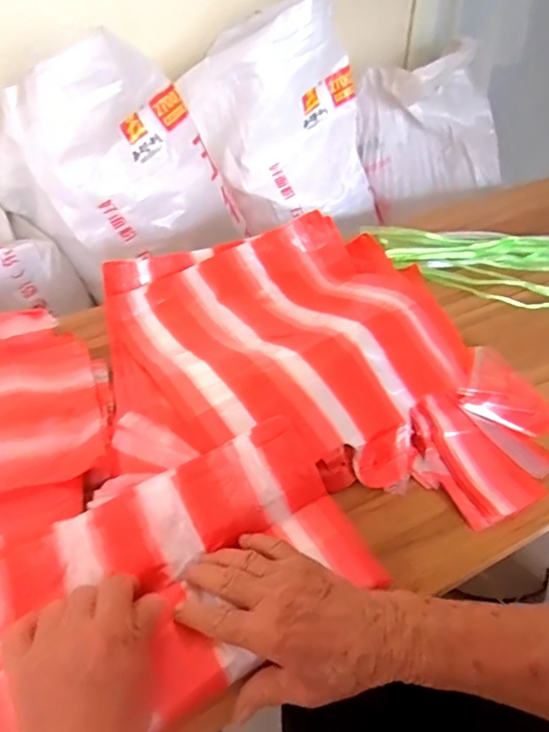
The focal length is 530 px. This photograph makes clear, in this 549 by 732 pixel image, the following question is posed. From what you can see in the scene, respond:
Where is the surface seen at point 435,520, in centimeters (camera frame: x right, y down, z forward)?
(14.4, 13.8, 47.2)

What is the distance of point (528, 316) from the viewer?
66.6 cm

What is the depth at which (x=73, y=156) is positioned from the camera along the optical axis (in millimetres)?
690

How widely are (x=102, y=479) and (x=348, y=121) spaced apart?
0.750 meters

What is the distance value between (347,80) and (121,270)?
0.532 m

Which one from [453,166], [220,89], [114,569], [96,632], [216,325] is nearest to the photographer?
[96,632]

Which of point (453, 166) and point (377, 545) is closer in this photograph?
point (377, 545)

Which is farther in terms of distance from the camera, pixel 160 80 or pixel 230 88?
pixel 230 88

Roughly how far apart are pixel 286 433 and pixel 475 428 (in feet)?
0.650

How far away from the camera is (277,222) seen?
0.952 m

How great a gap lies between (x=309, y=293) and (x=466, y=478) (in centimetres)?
28.1

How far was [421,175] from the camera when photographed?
39.86 inches

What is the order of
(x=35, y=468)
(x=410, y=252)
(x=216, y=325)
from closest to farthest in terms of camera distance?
(x=35, y=468) → (x=216, y=325) → (x=410, y=252)

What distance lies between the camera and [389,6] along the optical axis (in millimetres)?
1002

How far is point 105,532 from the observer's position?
409 mm

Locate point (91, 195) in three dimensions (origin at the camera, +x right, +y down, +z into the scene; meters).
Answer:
(-0.258, -0.241, 0.740)

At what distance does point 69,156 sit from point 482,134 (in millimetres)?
714

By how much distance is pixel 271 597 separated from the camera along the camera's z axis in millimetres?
351

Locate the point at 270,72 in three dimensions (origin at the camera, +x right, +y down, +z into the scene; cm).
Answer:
(-0.6, -46.0, 82.3)

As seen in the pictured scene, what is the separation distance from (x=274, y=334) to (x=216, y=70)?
20.46 inches

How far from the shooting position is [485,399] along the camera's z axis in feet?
1.725

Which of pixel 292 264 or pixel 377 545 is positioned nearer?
pixel 377 545

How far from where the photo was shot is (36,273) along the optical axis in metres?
0.759
